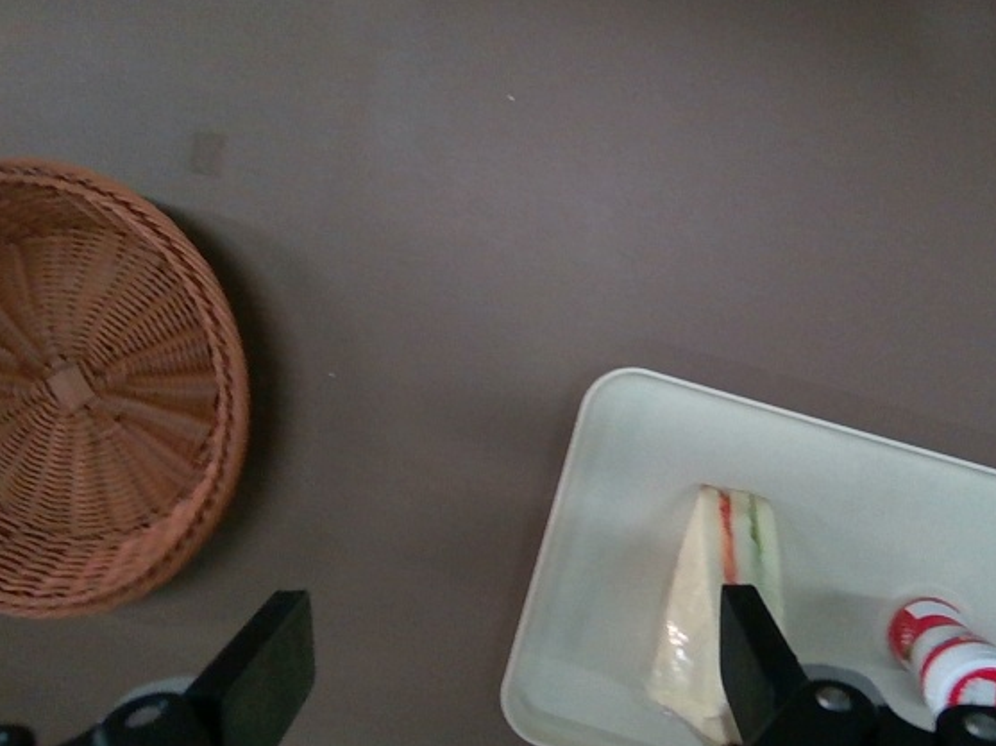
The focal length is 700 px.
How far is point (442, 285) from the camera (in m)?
0.466
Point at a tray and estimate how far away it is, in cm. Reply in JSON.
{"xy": [886, 521], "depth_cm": 44.6}
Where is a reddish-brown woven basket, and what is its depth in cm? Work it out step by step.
Location: (115, 358)
Opposite edges: (117, 185), (117, 603)
Size in pixels = 603 − 185 = 418 px
True size ≈ 26.5 cm
Depth = focal length × true size ÷ size in pixels = 700 × 26.5 ÷ 418 = 44.4 cm
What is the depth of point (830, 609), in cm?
45.2
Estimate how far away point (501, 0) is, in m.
0.452
